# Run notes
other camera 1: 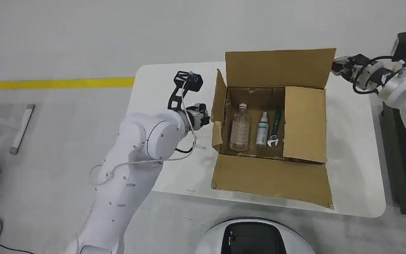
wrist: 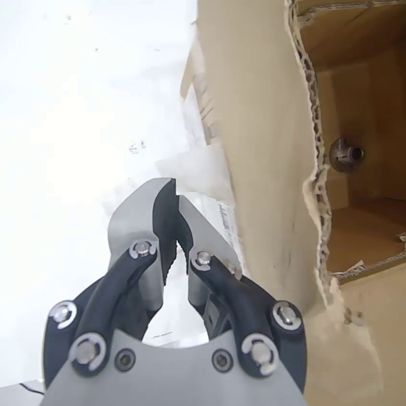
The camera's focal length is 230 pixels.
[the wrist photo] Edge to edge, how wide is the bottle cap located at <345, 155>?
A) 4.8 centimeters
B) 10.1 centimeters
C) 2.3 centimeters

A)

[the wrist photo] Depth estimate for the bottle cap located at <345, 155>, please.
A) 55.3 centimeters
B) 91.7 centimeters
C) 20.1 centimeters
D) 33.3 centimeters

D)

